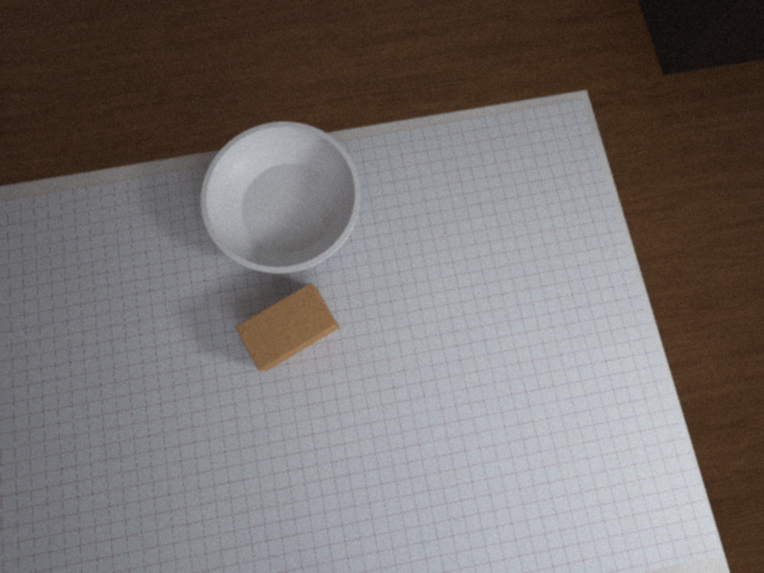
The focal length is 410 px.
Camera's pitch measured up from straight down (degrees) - 10 degrees
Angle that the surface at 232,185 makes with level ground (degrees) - 45 degrees
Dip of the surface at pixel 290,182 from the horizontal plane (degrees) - 0 degrees
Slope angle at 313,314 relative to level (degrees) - 0 degrees
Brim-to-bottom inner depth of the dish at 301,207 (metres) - 0.03 m
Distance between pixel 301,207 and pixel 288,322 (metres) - 0.12 m
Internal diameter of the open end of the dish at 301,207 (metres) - 0.13 m
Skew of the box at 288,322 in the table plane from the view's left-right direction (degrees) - 31 degrees
